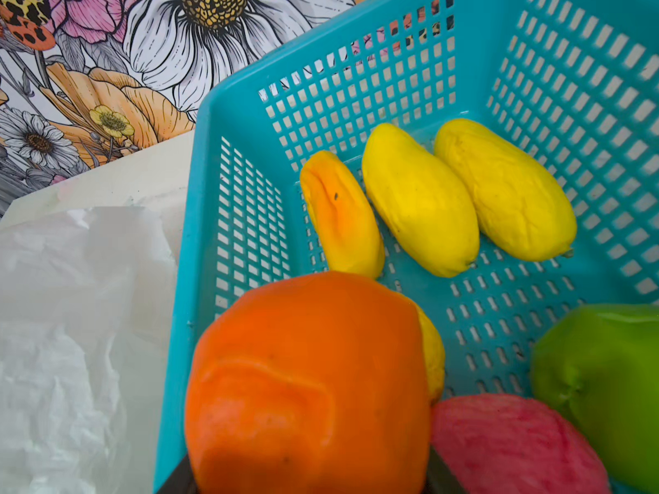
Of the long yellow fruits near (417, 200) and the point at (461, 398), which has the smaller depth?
the point at (461, 398)
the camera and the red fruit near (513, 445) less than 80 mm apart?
no
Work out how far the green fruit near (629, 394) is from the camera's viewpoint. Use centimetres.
about 11.2 cm
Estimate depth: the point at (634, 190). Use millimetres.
about 159 mm
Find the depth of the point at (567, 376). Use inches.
about 5.1 in
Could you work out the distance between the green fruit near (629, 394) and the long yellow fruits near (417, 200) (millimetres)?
about 124 mm
